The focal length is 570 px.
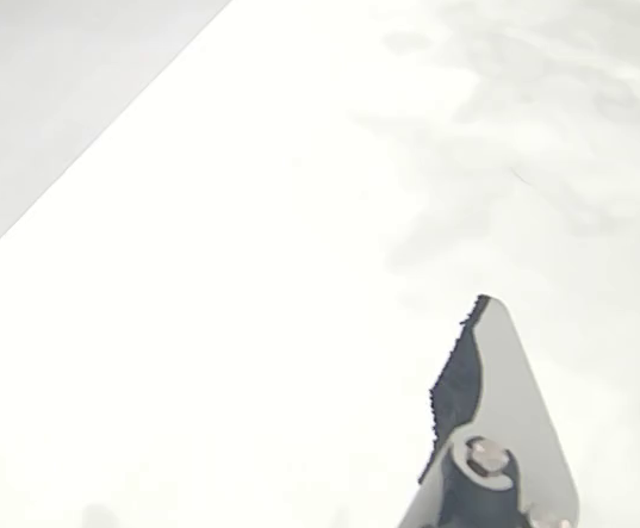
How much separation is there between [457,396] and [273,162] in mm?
338

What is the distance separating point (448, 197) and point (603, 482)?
20.5cm

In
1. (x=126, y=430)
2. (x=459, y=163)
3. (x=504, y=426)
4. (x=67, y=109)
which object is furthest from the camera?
(x=67, y=109)

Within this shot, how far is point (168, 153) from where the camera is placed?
0.42 metres

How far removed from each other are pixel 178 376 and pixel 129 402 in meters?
0.03

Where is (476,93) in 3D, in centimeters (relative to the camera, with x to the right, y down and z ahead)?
(12.9, -14.4, 52.3)

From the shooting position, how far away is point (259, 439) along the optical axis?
0.31 metres

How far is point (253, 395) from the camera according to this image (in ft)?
1.05

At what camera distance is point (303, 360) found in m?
0.34

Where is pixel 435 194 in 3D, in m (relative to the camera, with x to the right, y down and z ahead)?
(0.082, -0.050, 0.444)

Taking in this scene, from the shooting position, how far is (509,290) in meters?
0.41

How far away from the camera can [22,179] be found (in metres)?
1.15

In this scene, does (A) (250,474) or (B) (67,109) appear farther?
(B) (67,109)

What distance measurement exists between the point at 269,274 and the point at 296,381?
7.5cm

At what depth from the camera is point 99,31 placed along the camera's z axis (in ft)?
4.91

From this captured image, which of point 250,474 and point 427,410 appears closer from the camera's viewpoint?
point 250,474

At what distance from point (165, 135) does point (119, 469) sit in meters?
0.26

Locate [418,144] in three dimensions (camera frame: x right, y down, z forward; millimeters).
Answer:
(75, -92, 472)

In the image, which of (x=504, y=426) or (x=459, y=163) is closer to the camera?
(x=504, y=426)

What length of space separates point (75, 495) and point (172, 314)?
0.12 metres

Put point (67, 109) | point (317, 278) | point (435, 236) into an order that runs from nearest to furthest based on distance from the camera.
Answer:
point (317, 278), point (435, 236), point (67, 109)

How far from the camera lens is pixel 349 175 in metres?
0.44

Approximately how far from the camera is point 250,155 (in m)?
0.43
